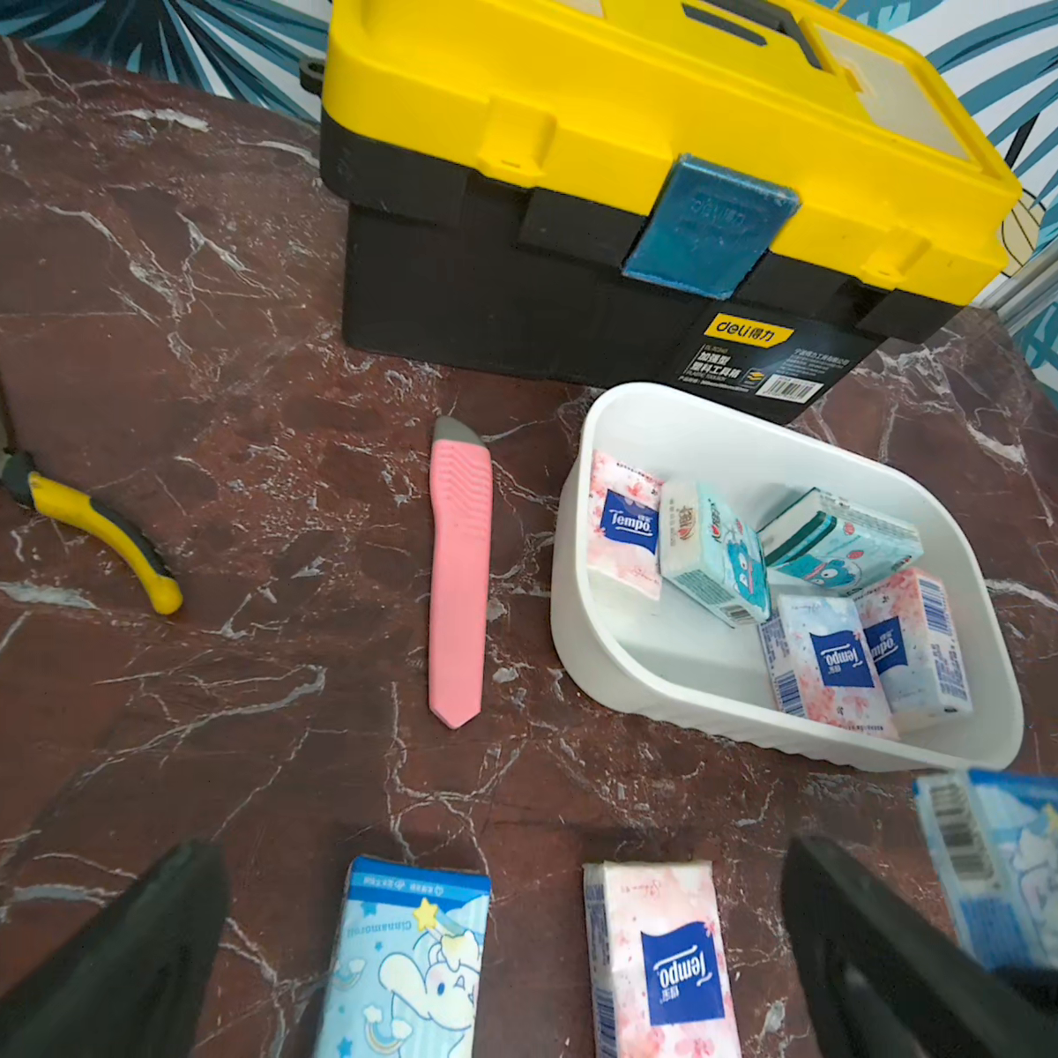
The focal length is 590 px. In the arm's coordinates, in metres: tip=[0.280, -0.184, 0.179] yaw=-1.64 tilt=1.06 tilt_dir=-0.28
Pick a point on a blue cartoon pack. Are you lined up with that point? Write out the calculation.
Blue cartoon pack: at (412, 923)
Where the gripper would land if it went straight down: (363, 891)
Offset right in the picture ≈ 0.018 m
Offset up in the picture ≈ -0.010 m
Picture right, in the arm's axes = (cos(yaw), sin(yaw)) = (cos(-1.64), sin(-1.64)) = (-0.069, -0.998)
Picture up, in the arm's axes = (-sin(yaw), cos(yaw)) = (0.998, -0.069)
Move = offset right × picture right + offset up × picture up = 0.018 × (-0.069, -0.998) + (-0.010) × (0.998, -0.069) = (-0.011, -0.017) m
Goal = tip + move = (0.280, -0.184) + (-0.011, -0.017) = (0.269, -0.201) m
Length of the move = √((-0.011)² + (-0.017)²) = 0.02025 m
Lined up (within 0.02 m)? 0.02025 ≥ 0.02, so no
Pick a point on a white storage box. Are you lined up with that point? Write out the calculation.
White storage box: at (759, 457)
Where the gripper would land if it went straight down: (363, 891)
Offset right in the picture ≈ 0.202 m
Offset up in the picture ≈ 0.210 m
Picture right, in the arm's axes = (cos(yaw), sin(yaw)) = (cos(-1.64), sin(-1.64)) = (-0.069, -0.998)
Picture up, in the arm's axes = (-sin(yaw), cos(yaw)) = (0.998, -0.069)
Move = offset right × picture right + offset up × picture up = 0.202 × (-0.069, -0.998) + 0.210 × (0.998, -0.069) = (0.196, -0.216) m
Goal = tip + move = (0.280, -0.184) + (0.196, -0.216) = (0.476, -0.400) m
Length of the move = √(0.196² + (-0.216)²) = 0.292 m
Lined up (within 0.02 m)? 0.292 ≥ 0.02, so no
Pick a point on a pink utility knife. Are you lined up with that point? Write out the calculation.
Pink utility knife: at (459, 475)
Where the gripper would land if it went straight down: (363, 891)
Offset right in the picture ≈ 0.031 m
Offset up in the picture ≈ 0.182 m
Picture right, in the arm's axes = (cos(yaw), sin(yaw)) = (cos(-1.64), sin(-1.64)) = (-0.069, -0.998)
Picture up, in the arm's axes = (-sin(yaw), cos(yaw)) = (0.998, -0.069)
Move = offset right × picture right + offset up × picture up = 0.031 × (-0.069, -0.998) + 0.182 × (0.998, -0.069) = (0.179, -0.043) m
Goal = tip + move = (0.280, -0.184) + (0.179, -0.043) = (0.459, -0.227) m
Length of the move = √(0.179² + (-0.043)²) = 0.184 m
Lined up (within 0.02 m)? 0.184 ≥ 0.02, so no
